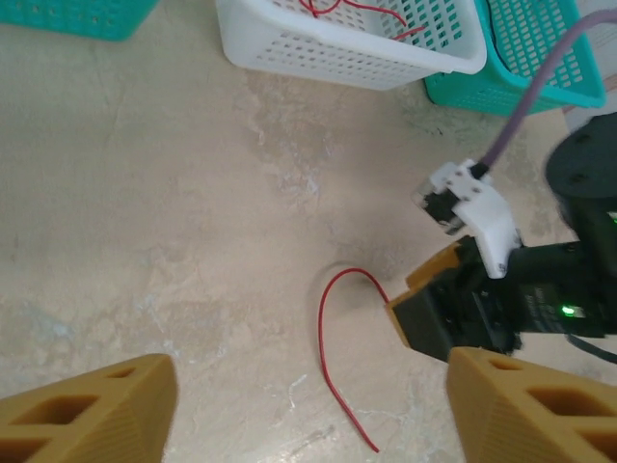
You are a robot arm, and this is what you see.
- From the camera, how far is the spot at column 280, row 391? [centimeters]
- Depth: 28 cm.
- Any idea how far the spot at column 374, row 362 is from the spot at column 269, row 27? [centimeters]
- My estimate is 28 cm.
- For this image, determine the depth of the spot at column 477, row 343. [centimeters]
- 24 cm, roughly.
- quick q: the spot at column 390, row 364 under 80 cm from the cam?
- yes
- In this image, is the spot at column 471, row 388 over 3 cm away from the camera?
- yes
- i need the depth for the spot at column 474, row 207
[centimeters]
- About 23 cm.
